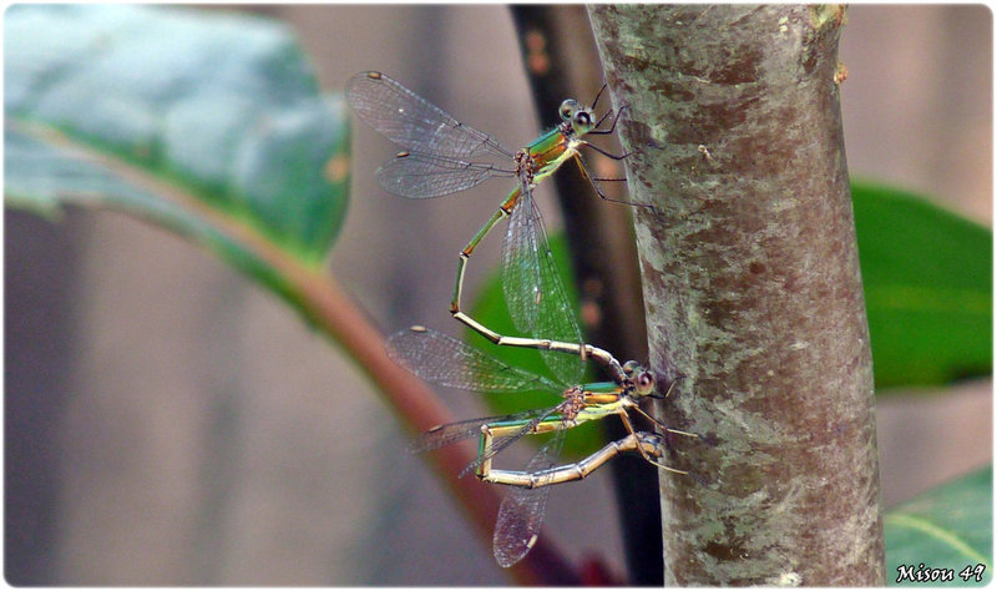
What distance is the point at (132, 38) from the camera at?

21.3 centimetres

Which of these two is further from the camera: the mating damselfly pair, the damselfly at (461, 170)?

the damselfly

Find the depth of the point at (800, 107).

9.5 centimetres

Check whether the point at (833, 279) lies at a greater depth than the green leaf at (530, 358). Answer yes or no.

no

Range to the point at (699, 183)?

9.6 centimetres

